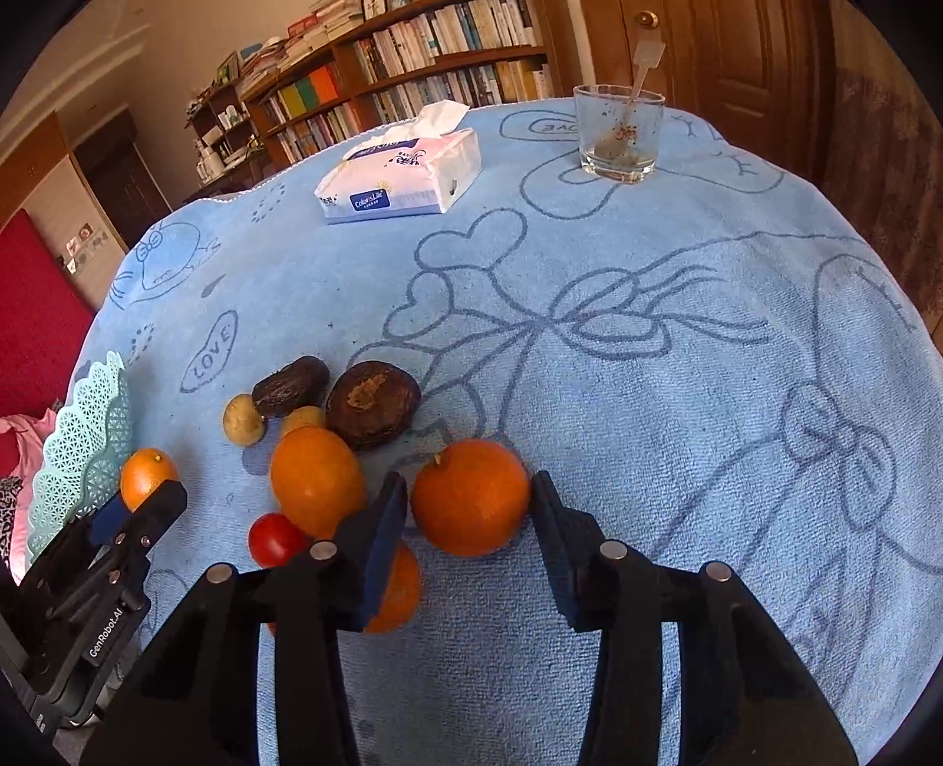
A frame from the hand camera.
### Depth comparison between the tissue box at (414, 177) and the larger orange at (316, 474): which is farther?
tissue box

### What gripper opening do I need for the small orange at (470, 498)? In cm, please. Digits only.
3.8

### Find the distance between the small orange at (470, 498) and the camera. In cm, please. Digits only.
10.1

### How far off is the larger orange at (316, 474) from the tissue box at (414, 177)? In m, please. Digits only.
0.215

